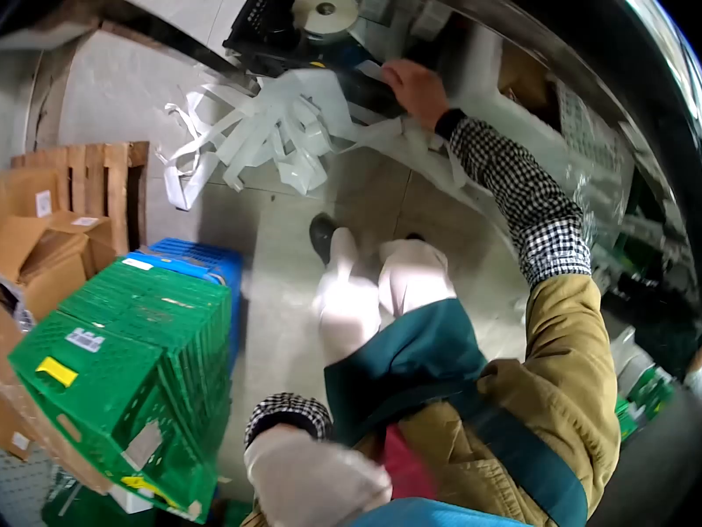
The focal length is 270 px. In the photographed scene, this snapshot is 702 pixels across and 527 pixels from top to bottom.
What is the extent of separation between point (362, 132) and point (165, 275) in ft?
2.265

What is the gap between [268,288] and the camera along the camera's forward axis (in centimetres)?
101.7

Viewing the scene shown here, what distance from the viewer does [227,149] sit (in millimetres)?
762

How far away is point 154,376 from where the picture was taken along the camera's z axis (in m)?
0.353

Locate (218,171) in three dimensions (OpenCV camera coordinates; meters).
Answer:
(-0.442, -0.314, 0.802)

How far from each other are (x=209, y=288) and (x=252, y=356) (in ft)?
2.180

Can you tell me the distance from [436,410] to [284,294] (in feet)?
2.823

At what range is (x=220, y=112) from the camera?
2.374 feet

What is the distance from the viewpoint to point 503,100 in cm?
35.8

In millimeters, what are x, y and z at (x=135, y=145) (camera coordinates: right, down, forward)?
(-752, -421, 661)

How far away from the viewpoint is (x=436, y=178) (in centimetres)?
88.3

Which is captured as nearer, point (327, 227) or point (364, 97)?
point (364, 97)

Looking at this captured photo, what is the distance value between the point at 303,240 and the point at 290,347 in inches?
20.02

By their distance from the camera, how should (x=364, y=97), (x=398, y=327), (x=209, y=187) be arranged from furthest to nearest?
1. (x=209, y=187)
2. (x=364, y=97)
3. (x=398, y=327)

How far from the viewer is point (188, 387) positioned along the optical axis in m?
0.462

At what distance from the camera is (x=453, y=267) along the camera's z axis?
1.065 metres

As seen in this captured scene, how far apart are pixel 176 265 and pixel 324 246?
0.484m

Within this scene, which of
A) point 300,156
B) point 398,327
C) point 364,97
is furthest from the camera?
point 300,156

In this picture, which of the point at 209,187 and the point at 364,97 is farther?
the point at 209,187

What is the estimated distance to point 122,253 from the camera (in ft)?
2.468

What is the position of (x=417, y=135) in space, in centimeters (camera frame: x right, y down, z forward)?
(22.1, -42.1, 80.5)

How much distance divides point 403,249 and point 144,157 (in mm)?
954
